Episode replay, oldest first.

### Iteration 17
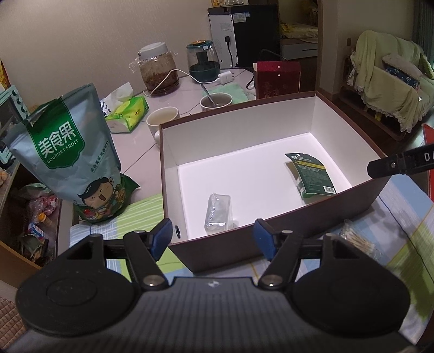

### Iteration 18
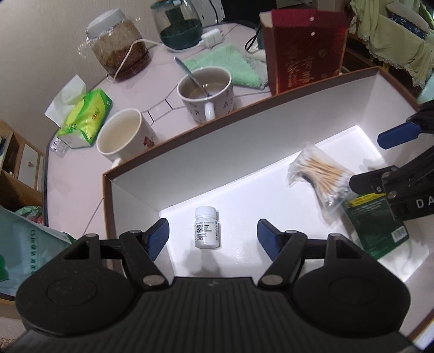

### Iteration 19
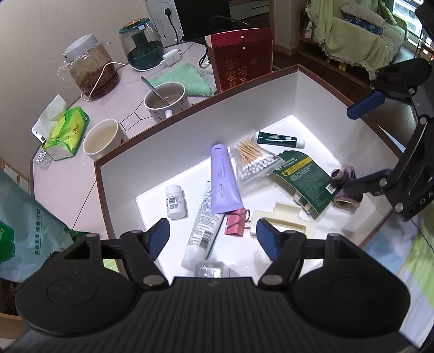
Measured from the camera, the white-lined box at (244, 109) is 28.4 cm away.
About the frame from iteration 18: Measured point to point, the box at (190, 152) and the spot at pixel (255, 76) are 23.7 cm apart.
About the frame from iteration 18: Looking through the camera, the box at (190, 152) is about 18.1 cm away.
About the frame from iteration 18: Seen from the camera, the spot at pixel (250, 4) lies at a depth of 61.3 cm.
